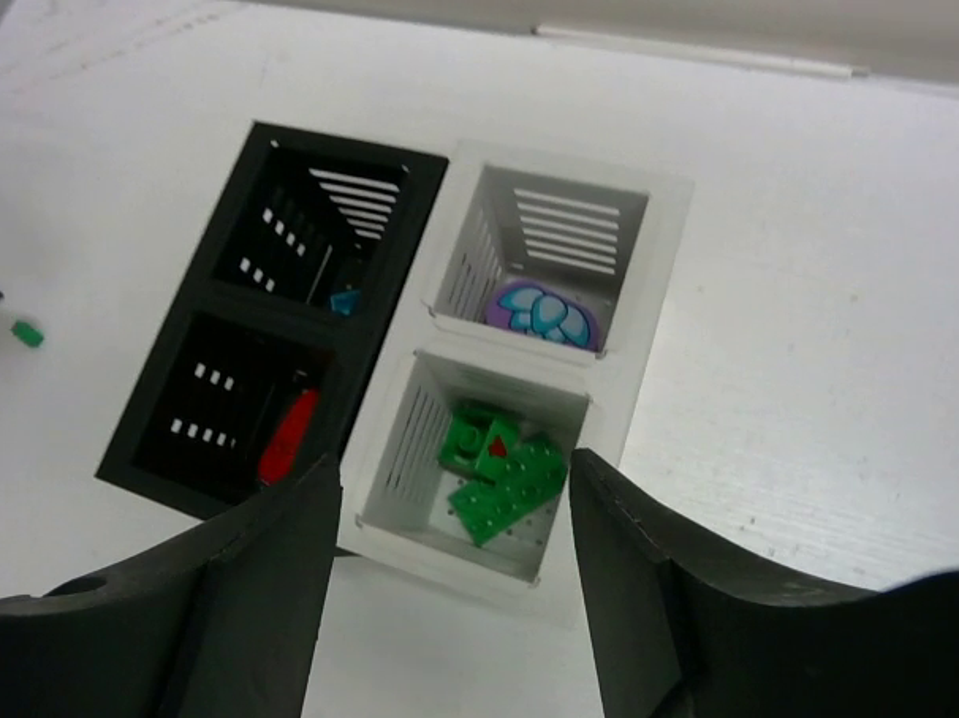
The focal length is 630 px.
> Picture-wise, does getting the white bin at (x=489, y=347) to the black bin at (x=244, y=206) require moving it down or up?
up
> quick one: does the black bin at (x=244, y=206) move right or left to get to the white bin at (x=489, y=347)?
right
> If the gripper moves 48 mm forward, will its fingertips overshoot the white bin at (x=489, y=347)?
No.
